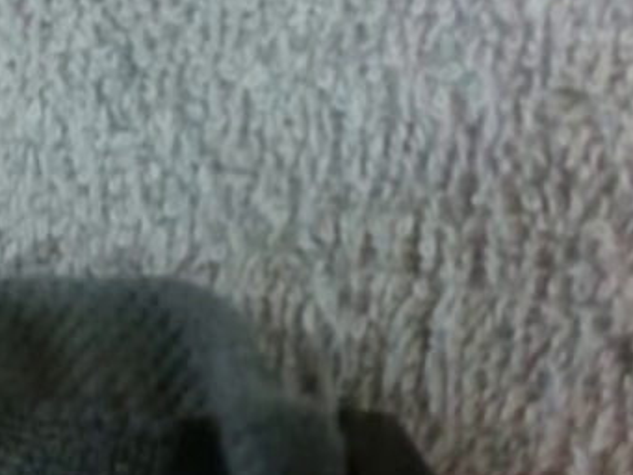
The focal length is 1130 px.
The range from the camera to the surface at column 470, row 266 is 113 millimeters.
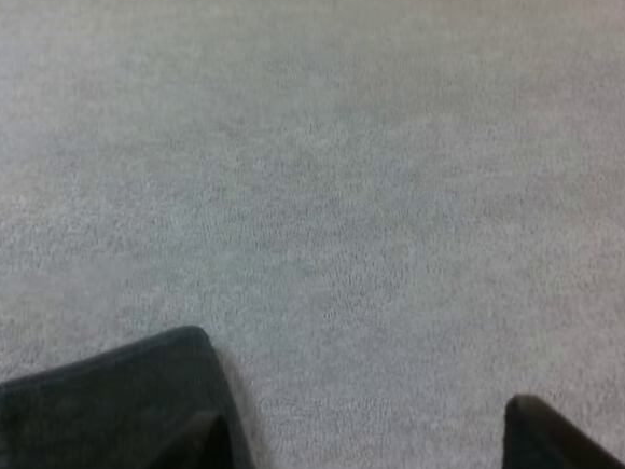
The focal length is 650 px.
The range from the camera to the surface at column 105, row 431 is 313 millimeters.
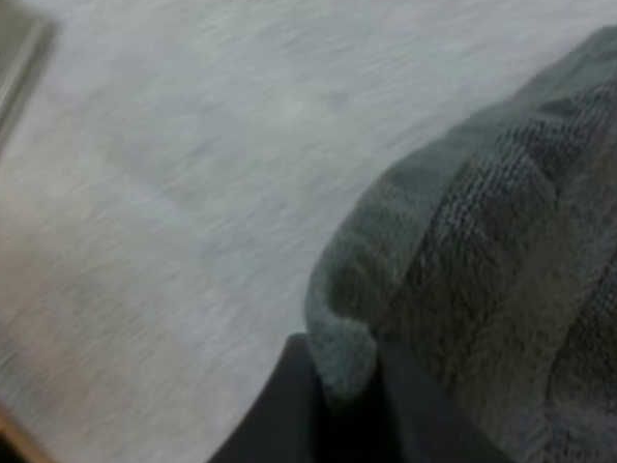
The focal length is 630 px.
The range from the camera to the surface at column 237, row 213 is 388 millimeters.
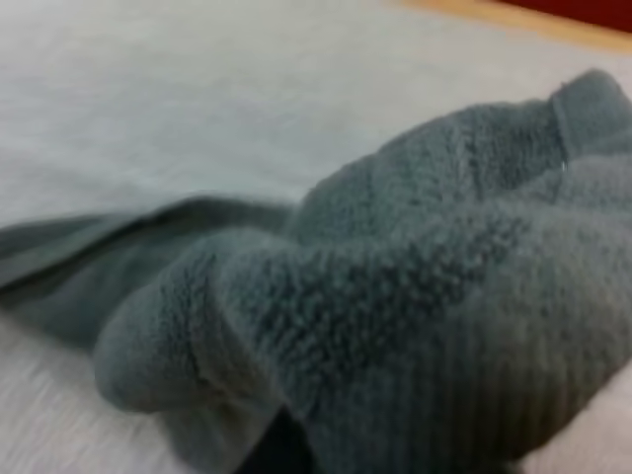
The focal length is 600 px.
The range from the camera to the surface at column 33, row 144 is 519 millimeters.
